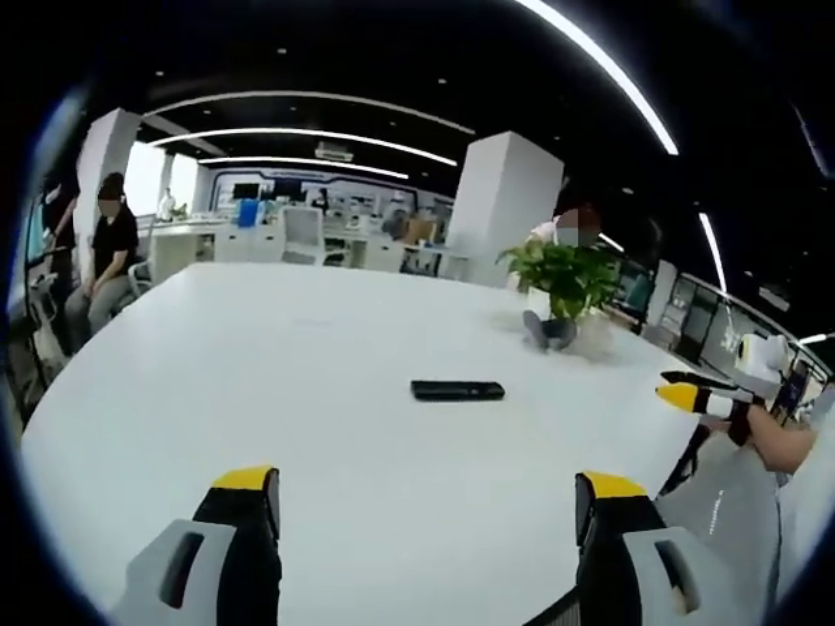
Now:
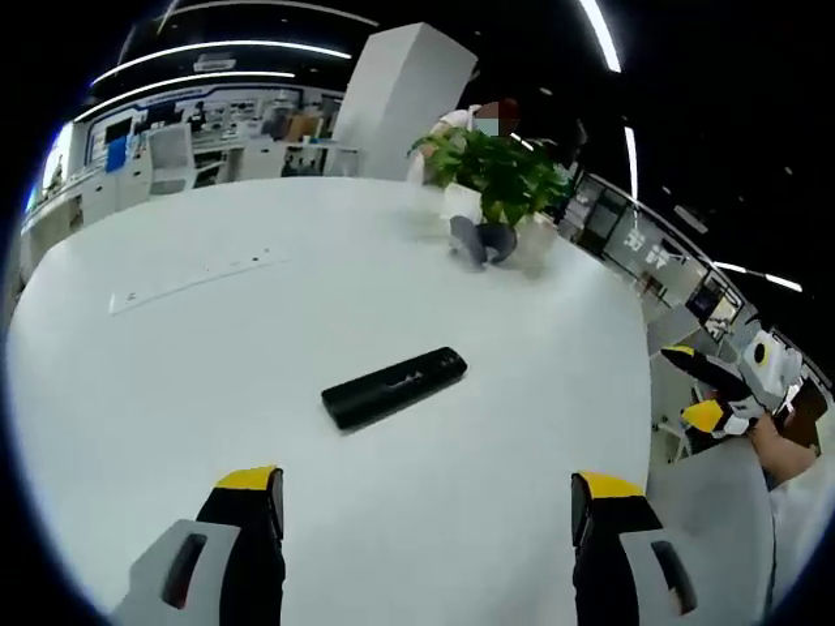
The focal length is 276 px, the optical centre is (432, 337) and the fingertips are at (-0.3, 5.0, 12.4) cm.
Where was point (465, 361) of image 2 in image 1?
[505, 392]
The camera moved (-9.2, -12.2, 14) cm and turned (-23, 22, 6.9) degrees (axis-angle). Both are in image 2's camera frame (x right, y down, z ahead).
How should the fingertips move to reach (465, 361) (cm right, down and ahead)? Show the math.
Match in image 1: (505, 392)
Lens distortion: small
With the camera's turn undone = (505, 392) rotated by (23, -22, -6.9) degrees = (395, 276)
Disparity in y = 276 - 361 = -85 px
Pixels from centre = 276 - 337 = -61 px
Depth = (focal length * move down - pixels from centre * move ahead) / disparity = (276 * (-12.2) - (-61) * 14) / (-85) = (-3367.2 - (-854)) / (-85) = -2513.2 / (-85) = 29.6 cm
Right of the camera = (x - centre x) * depth / focal length = (465 - 432) * 29.6 / 276 = 3.5 cm
Down from the camera = (y - centre y) * depth / focal length = (361 - 337) * 29.6 / 276 = 2.6 cm
Offset = (right, down, depth) - fingertips = (3.5, 2.6, 29.6) - (-0.3, 5.0, 12.4) = (3.8, -2.4, 17.2) cm
If I closed now, would that point be between the fingertips? no
